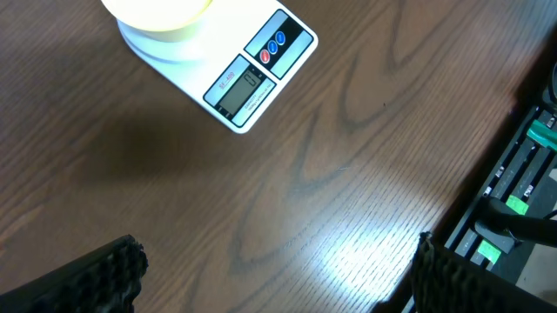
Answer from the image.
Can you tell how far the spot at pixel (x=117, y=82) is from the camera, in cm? 33.3 cm
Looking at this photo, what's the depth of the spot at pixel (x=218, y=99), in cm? 31.7 cm
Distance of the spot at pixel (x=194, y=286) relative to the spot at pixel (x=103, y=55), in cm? 29.2 cm
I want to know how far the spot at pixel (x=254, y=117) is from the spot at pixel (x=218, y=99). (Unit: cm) 4.5 cm
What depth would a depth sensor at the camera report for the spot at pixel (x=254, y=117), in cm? 32.2 cm
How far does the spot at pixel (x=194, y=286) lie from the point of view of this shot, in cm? 31.4 cm
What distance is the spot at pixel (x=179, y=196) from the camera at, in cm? 32.3 cm
